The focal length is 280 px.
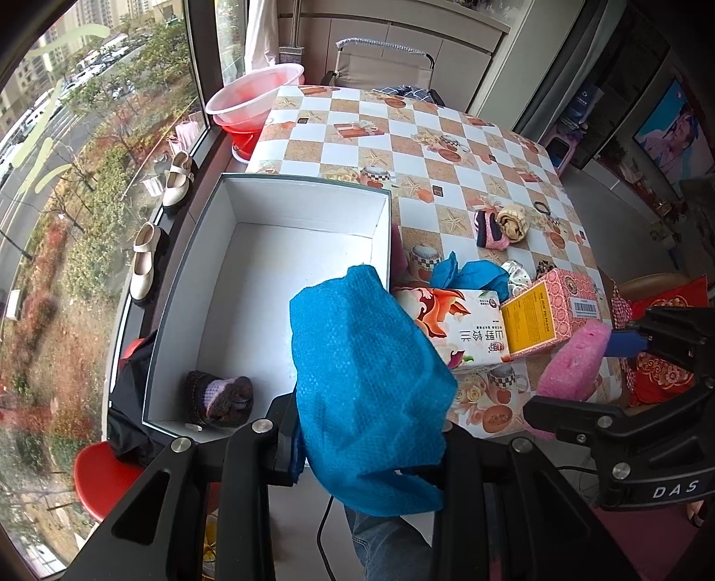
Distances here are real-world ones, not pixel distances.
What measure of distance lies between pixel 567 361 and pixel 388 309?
0.325 ft

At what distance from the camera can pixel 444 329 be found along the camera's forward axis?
276 mm

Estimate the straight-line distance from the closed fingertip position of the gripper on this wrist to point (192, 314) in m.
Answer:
0.221

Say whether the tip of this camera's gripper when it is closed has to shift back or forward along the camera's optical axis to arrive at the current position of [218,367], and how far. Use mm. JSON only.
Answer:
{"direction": "forward", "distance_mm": 158}

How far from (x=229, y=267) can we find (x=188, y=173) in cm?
72.0

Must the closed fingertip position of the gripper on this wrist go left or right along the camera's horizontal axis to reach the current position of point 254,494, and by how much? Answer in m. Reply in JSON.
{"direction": "left", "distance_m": 0.022}

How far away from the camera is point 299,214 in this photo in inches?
13.46

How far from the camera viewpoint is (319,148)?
44.0 cm

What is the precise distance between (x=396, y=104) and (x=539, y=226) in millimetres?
433

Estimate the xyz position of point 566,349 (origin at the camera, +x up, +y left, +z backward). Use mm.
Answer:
(-23, -114, -110)

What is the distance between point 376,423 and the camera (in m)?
0.067

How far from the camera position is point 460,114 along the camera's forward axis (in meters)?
0.554

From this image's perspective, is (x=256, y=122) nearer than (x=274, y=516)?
No

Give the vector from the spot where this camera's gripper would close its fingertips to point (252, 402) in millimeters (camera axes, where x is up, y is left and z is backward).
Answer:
(-72, 107, -144)

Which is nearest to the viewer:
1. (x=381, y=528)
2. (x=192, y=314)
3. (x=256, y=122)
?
(x=192, y=314)

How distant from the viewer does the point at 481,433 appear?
0.992 ft

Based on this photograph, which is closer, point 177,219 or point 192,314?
point 192,314

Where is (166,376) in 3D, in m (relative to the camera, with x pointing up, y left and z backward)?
(-0.068, 0.176, -0.212)

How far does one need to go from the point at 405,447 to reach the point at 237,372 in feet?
0.893

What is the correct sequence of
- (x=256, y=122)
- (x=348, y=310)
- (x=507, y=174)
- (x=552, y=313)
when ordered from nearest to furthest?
1. (x=348, y=310)
2. (x=552, y=313)
3. (x=507, y=174)
4. (x=256, y=122)

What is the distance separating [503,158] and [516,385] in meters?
0.533

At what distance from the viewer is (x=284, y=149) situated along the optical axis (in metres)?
0.429

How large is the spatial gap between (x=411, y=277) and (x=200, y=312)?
275mm

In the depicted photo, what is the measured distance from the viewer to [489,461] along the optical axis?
0.064 m

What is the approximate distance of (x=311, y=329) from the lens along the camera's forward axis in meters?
0.089

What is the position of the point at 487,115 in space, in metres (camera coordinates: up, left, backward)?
(1.096, -0.791, -1.162)

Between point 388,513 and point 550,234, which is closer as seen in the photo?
point 388,513
